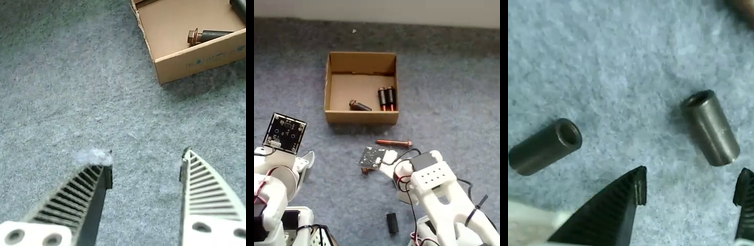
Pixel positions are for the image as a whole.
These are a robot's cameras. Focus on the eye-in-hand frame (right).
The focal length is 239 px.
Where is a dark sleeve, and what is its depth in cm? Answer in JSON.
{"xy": [711, 128], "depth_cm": 11.2}
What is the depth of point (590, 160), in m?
0.136
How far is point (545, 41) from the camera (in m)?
0.110
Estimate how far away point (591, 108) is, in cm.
12.2
